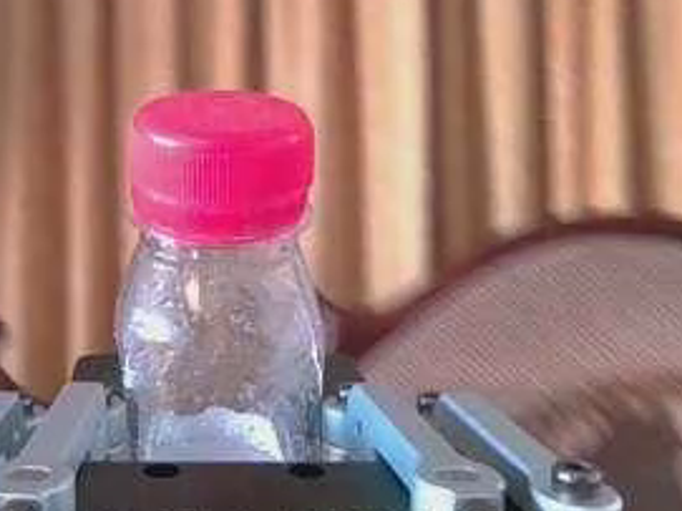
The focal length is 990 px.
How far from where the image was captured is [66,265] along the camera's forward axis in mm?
2260

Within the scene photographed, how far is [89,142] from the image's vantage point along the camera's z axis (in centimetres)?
223.3

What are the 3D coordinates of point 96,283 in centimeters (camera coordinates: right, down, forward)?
(-56.7, 6.7, 225.7)

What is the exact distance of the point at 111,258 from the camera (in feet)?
7.34

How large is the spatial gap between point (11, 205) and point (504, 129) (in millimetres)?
1137

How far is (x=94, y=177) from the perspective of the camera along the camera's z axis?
2.24 m

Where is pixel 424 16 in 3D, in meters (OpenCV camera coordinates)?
(0.176, -0.516, 2.147)

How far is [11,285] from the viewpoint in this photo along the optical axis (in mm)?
2264

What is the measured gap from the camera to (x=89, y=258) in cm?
225.5

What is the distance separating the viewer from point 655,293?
162.5 centimetres

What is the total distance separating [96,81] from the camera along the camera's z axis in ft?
7.29

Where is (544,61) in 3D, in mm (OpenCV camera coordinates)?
(436, -425, 2221)

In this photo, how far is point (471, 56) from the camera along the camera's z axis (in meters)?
2.21

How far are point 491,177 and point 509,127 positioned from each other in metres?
0.12
